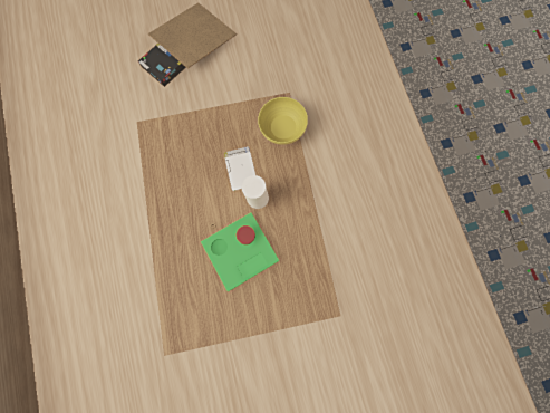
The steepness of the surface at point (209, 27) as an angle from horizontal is 13°.
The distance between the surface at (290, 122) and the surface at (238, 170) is 6.0 inches.
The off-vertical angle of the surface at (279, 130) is 89°.
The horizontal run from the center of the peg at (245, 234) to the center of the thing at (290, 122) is 9.7 inches.
